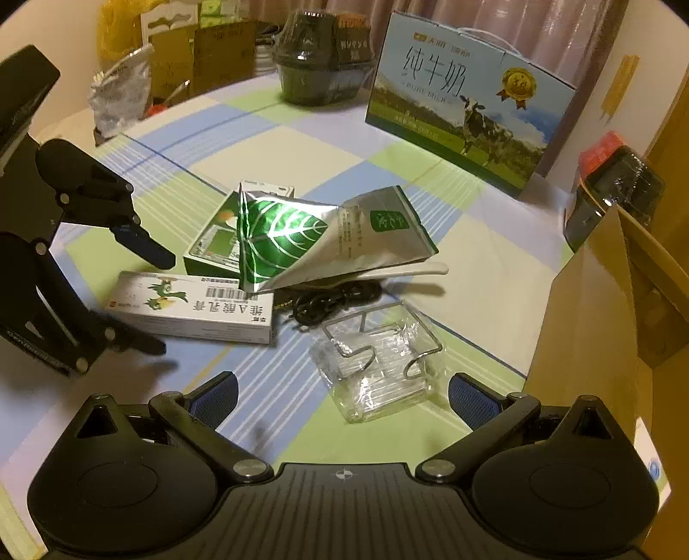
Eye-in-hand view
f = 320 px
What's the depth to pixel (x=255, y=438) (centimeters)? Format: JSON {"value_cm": 18.2}
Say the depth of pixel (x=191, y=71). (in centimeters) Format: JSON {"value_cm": 76.7}
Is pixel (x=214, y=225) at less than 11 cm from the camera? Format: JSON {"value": false}
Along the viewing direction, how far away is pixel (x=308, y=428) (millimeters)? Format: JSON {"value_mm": 191}
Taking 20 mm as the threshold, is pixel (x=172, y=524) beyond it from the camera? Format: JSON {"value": true}
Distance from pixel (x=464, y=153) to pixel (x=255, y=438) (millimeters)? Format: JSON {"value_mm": 427}
